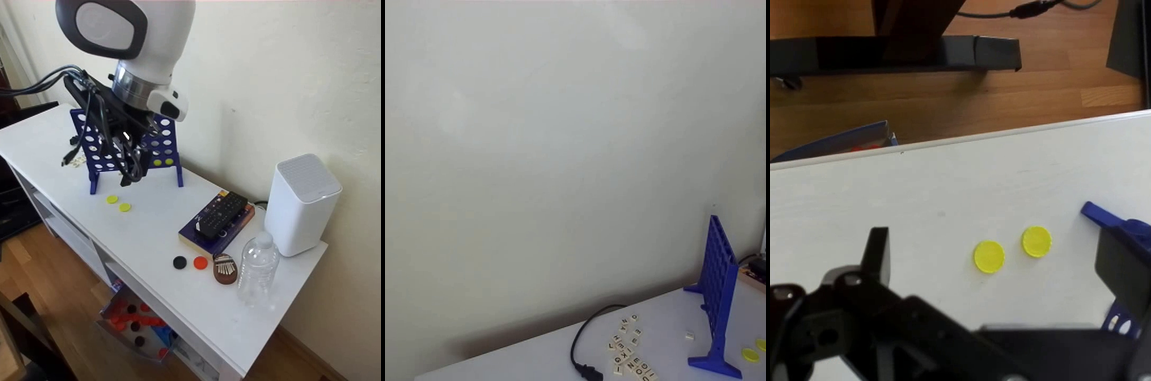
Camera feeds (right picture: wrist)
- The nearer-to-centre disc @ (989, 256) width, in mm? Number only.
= 33
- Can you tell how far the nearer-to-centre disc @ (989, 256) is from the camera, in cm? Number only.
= 38.4
